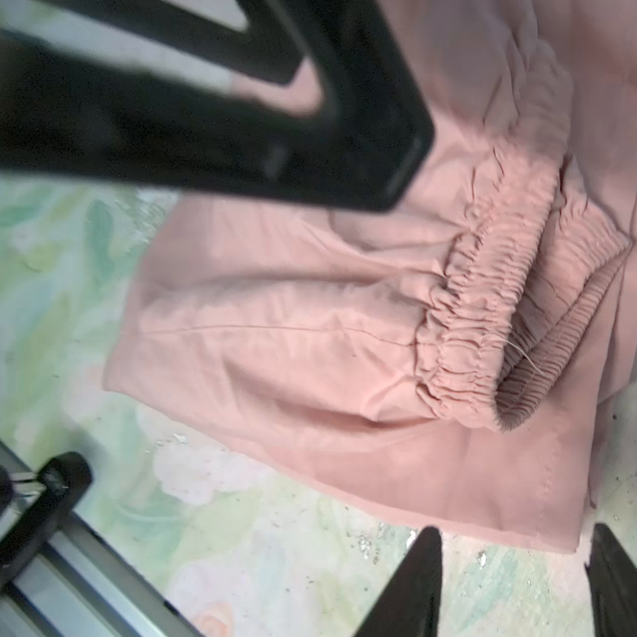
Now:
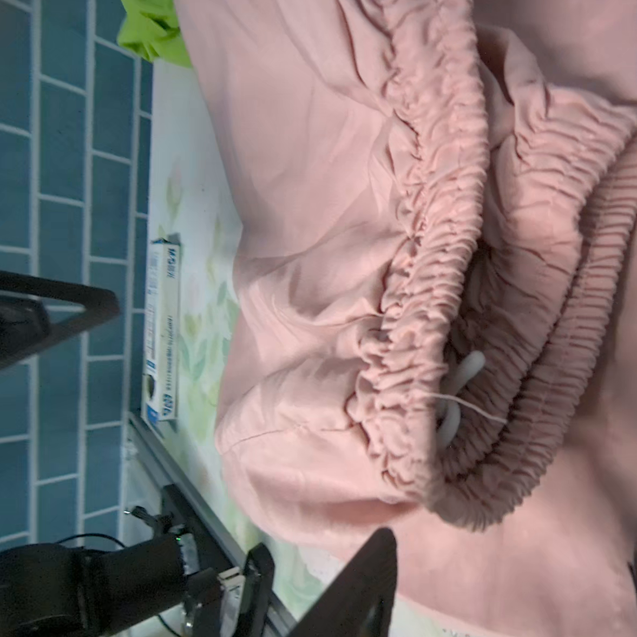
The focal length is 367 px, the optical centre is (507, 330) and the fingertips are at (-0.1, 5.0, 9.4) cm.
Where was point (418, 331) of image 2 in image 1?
[492, 300]
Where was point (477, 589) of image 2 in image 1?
[437, 493]
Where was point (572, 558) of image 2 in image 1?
[515, 478]
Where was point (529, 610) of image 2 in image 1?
[479, 508]
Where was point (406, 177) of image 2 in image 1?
[482, 194]
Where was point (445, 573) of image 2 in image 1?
[406, 482]
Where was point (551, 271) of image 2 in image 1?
[558, 300]
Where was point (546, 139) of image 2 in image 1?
[579, 227]
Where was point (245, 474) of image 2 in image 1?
[216, 359]
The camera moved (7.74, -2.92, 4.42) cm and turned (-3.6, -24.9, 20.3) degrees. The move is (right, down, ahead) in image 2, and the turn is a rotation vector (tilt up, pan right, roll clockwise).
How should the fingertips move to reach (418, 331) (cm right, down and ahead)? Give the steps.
Same point in image 1: (492, 300)
Lens distortion: small
With the camera's turn undone = (492, 300) rotated by (3.6, 24.9, -20.3) degrees = (641, 251)
Disparity in x = 641 − 418 = 223 px
Pixels from centre = 641 − 507 = 134 px
Depth = (focal length × move right − pixels from centre × move ahead) / disparity = (367 × 7.74 − 134 × 4.42) / 223 = (2840.58 − 592.28) / 223 = 2248.3 / 223 = 10.1 cm
Right of the camera = (x − centre x) × depth / focal length = (418 − 507) × 10.1 / 367 = -2.4 cm
Down from the camera = (y − centre y) × depth / focal length = (331 − 330) × 10.1 / 367 = 0.0 cm
From the fingertips = (right, down, depth) − fingertips = (-2.4, 0.0, 10.1) − (-0.1, 5.0, 9.4) = (-2.3, -5.0, 0.7) cm
Is that point where the fingertips would close? no
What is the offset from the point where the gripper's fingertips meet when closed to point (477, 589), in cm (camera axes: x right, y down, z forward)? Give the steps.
Same point in image 1: (437, 493)
Lens distortion: small
With the camera's turn undone = (437, 493) rotated by (3.6, 24.9, -20.3) degrees = (655, 459)
Disparity in x = 655 − 477 = 178 px
Pixels from centre = 655 − 507 = 148 px
Depth = (focal length × move right − pixels from centre × move ahead) / disparity = (367 × 7.74 − 148 × 4.42) / 178 = (2840.58 − 654.16) / 178 = 2186.42 / 178 = 12.3 cm
Right of the camera ≈ -1.0 cm
Down from the camera ≈ 8.1 cm
From the fingertips = (right, down, depth) − fingertips = (-1.0, 8.1, 12.3) − (-0.1, 5.0, 9.4) = (-0.9, 3.1, 2.9) cm
Is that point where the fingertips would close? no
